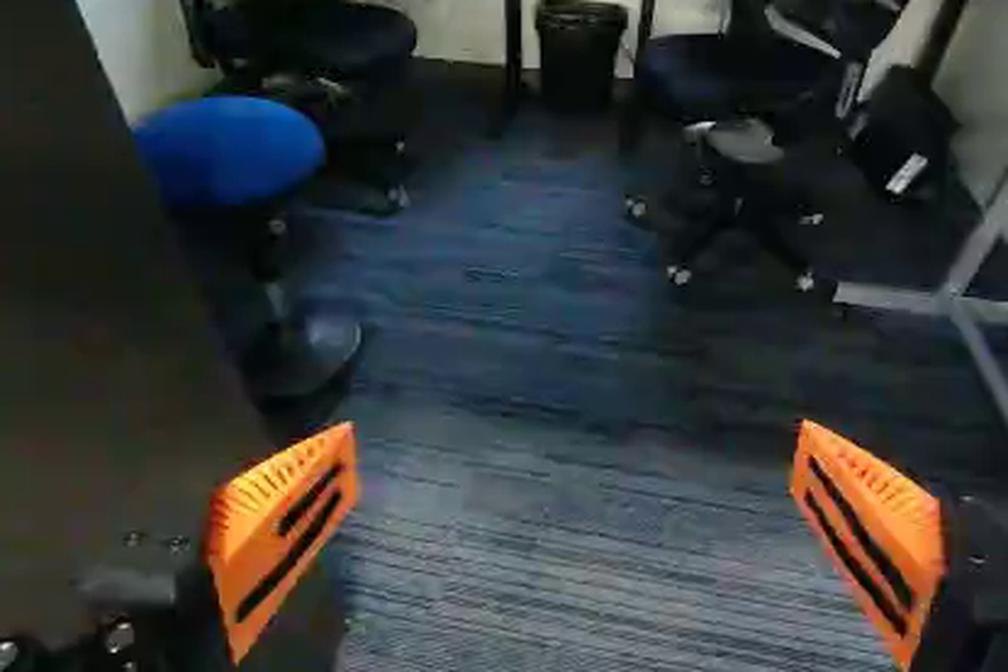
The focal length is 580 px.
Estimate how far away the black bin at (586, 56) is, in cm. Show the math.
Actual size: about 32.4 cm
Endpoints: (539, 56), (617, 56)
Size in the image = 617 - 539 = 78 px
Distance = focal length * actual size / size in the image = 580 * 32.4 / 78 = 240.9 cm
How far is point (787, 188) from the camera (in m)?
2.024
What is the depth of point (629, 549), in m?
1.043
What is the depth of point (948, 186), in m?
2.050
